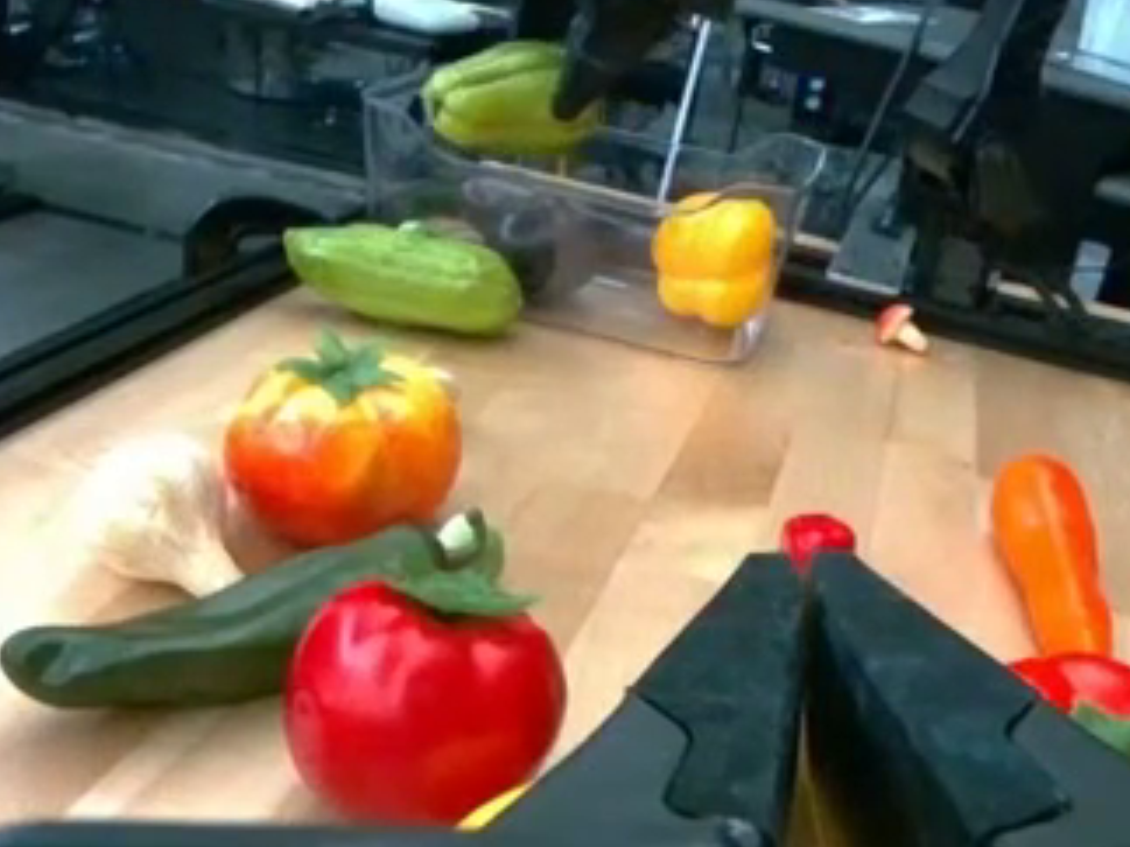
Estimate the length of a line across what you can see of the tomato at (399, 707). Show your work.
Physical size ≈ 6.9 cm
Opposite edges: (289, 681), (551, 743)
Apparent size = √((551 − 289)² + (743 − 681)²) = 269 px
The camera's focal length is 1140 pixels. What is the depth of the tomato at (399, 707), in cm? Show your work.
Distance = focal length × physical size / apparent size = 1140 × 6.9 / 269 = 29.2 cm
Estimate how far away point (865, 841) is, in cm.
7.8
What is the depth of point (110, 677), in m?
0.307
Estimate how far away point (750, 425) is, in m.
0.577
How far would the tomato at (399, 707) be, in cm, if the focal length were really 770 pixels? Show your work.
Distance = focal length × physical size / apparent size = 770 × 6.9 / 269 = 19.8 cm
